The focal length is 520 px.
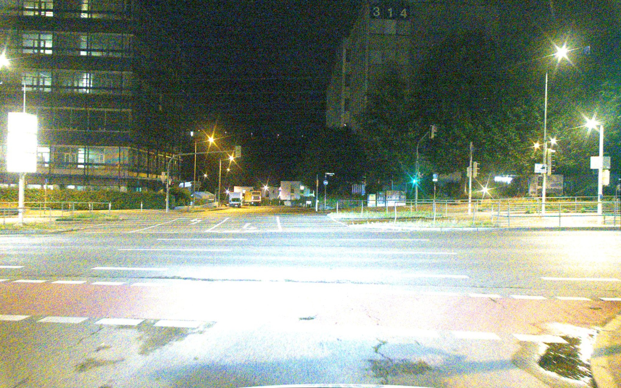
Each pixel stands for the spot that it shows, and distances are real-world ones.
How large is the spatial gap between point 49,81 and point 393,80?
36197 mm

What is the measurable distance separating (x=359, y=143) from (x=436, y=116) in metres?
8.11

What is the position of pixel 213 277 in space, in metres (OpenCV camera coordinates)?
(-1.89, 1.53, 9.69)

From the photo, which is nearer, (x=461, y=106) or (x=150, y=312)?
(x=150, y=312)

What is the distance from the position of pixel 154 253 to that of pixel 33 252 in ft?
10.9

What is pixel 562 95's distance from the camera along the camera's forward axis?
46.7 metres

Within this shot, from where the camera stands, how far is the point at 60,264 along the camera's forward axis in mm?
11154

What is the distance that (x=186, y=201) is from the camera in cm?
6500

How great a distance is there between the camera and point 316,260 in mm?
12221

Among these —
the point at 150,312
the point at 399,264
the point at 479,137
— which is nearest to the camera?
the point at 150,312

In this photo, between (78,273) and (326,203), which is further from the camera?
(326,203)

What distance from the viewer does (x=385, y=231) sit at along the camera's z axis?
65.3ft

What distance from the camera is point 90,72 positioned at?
55560mm

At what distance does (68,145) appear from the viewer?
5566 centimetres

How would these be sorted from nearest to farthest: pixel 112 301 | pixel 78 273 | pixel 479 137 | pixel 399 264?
pixel 112 301 < pixel 78 273 < pixel 399 264 < pixel 479 137

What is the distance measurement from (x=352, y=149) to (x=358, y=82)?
14224 mm

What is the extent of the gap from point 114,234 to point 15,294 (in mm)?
12773

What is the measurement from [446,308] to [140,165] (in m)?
53.8

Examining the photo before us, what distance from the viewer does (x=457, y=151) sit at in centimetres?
5014

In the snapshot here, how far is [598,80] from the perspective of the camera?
160 feet

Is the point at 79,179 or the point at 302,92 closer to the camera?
the point at 302,92

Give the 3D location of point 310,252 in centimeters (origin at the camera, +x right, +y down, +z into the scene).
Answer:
(-12, 154, 1366)

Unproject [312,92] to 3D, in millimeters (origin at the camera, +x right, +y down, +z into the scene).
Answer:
(-178, -4985, 27921)
